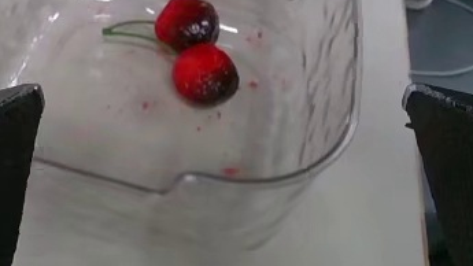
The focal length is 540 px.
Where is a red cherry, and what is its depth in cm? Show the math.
Position in the image: (204, 71)
Endpoints: (190, 47), (218, 103)
Apparent size = √((218 - 190)² + (103 - 47)²) = 63 px
Physical size ≈ 3.0 cm
Distance = focal length · physical size / apparent size = 540 · 3.0 / 63 = 25.7 cm
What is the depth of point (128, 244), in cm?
21.3
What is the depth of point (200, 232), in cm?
22.0
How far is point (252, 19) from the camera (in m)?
0.312
